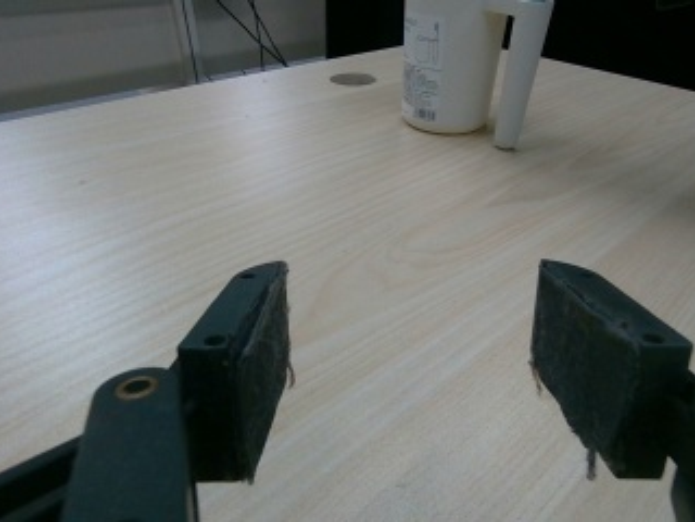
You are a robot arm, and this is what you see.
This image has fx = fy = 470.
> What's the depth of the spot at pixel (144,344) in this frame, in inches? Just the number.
7.5
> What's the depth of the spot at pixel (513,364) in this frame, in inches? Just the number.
7.0
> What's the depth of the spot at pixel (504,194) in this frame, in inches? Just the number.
11.4
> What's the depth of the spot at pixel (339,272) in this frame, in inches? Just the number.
8.9
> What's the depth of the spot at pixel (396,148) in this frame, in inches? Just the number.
13.5
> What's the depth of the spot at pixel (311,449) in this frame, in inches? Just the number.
6.0
